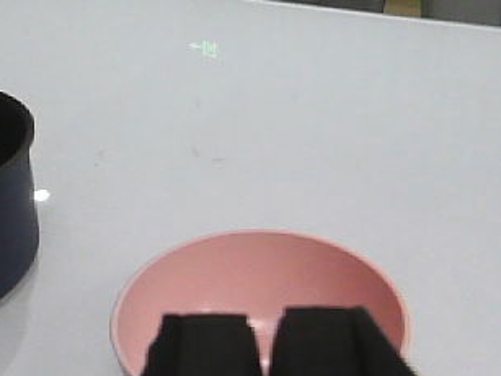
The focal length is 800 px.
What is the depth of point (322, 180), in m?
0.59
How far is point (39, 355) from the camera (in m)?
0.43
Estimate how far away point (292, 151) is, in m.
0.64
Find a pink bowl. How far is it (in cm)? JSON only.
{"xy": [245, 272], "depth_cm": 42.9}
